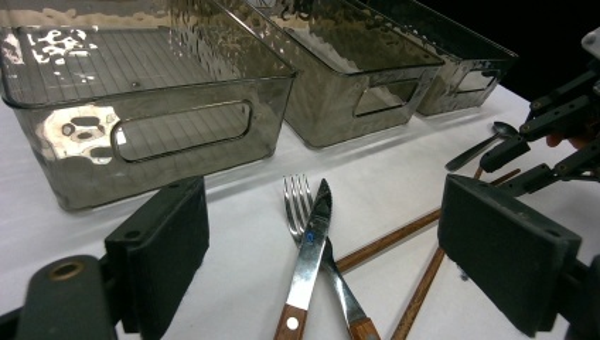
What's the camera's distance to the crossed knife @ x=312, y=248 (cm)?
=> 19.4
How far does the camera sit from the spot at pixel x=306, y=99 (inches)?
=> 10.3
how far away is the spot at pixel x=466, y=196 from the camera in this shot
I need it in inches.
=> 3.3
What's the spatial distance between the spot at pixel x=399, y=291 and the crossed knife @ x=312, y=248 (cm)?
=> 6.3
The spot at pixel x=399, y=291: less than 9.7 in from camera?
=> yes
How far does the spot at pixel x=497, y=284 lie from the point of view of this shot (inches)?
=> 3.0
